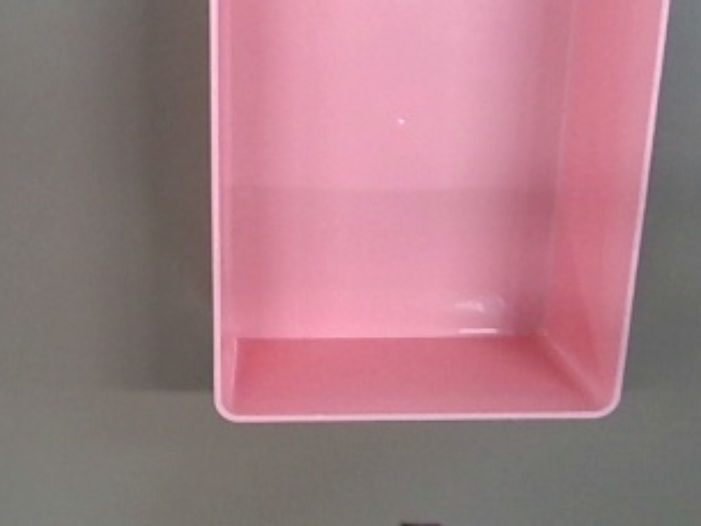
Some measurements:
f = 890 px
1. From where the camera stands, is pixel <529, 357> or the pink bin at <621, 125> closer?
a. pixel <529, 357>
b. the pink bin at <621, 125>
b
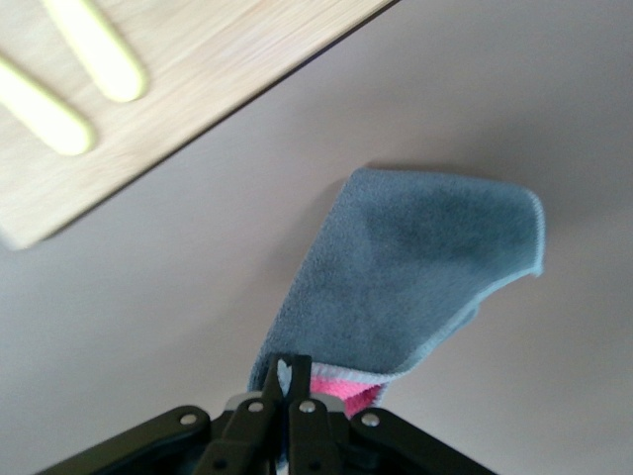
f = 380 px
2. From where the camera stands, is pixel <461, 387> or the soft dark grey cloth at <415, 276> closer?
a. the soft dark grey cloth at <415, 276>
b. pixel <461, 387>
a
